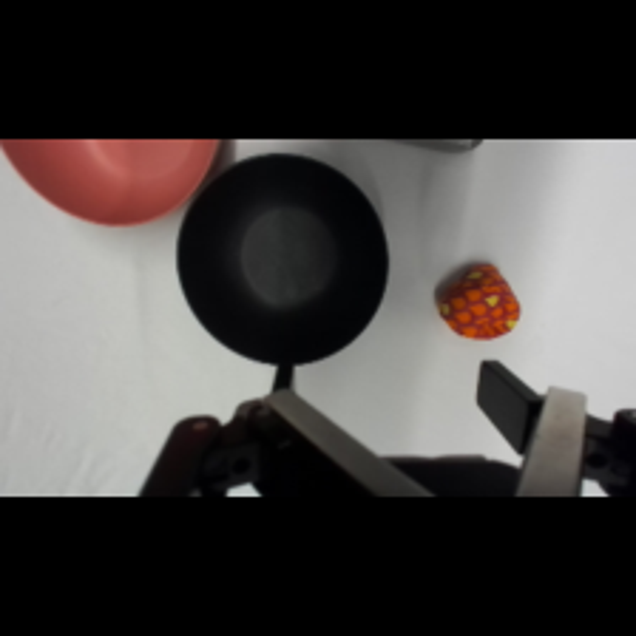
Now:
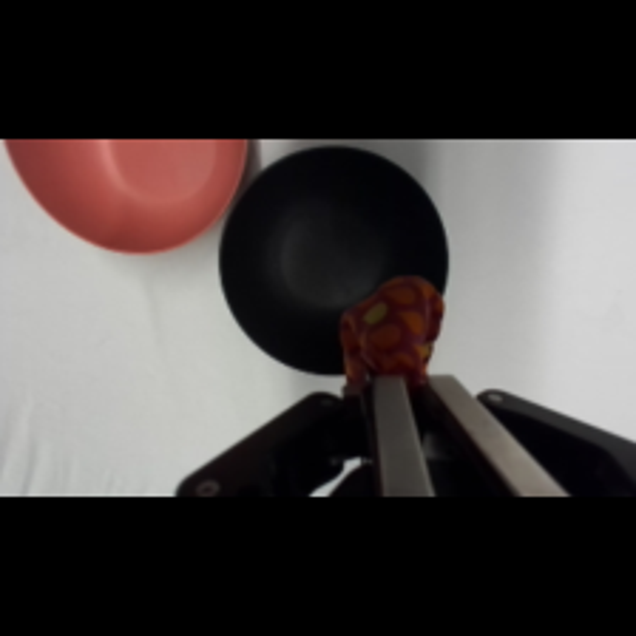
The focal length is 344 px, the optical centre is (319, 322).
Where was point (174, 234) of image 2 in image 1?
[139, 211]
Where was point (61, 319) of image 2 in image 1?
[20, 275]
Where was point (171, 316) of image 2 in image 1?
[130, 288]
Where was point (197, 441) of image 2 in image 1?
[142, 410]
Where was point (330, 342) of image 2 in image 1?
[277, 333]
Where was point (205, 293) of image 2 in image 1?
[166, 271]
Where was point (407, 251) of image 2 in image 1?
[357, 259]
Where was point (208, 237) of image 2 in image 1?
[175, 217]
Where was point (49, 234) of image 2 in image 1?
[17, 191]
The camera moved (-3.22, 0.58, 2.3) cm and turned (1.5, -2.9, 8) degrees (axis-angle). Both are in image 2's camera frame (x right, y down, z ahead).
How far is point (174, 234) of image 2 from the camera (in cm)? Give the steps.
Match in image 1: (139, 211)
Lens distortion: small
With the camera's turn undone = (139, 211) rotated by (-1.5, 2.9, -8) degrees = (149, 248)
Disparity in x = 149 - 174 = -25 px
Pixels from centre = 149 - 319 = -170 px
Depth = (focal length × move right - pixels from centre × move ahead) / disparity = (344 × (-3.22) - (-170) × 2.3) / (-25) = (-1107.68 - (-391)) / (-25) = -716.68 / (-25) = 28.7 cm
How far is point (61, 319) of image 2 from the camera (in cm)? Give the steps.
Match in image 1: (20, 275)
Lens distortion: small
With the camera's turn undone = (20, 275) rotated by (-1.5, 2.9, -8) degrees = (47, 325)
Disparity in x = 47 - 61 = -14 px
Pixels from centre = 47 - 319 = -272 px
Depth = (focal length × move right - pixels from centre × move ahead) / disparity = (344 × (-3.22) - (-272) × 2.3) / (-14) = (-1107.68 - (-625.6)) / (-14) = -482.08 / (-14) = 34.4 cm
